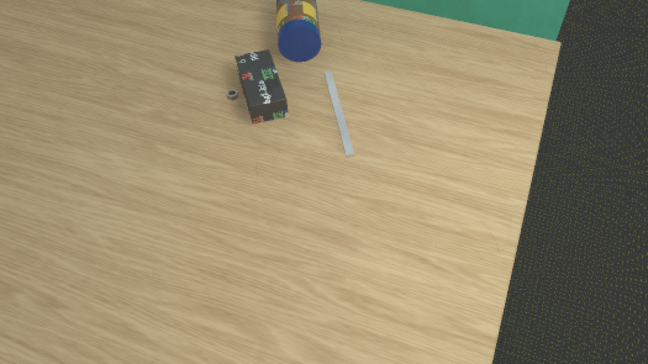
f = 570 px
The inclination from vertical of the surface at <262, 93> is 90°.
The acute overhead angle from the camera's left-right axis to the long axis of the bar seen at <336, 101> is 80°.
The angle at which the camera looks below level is 50°.
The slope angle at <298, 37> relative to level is 90°.
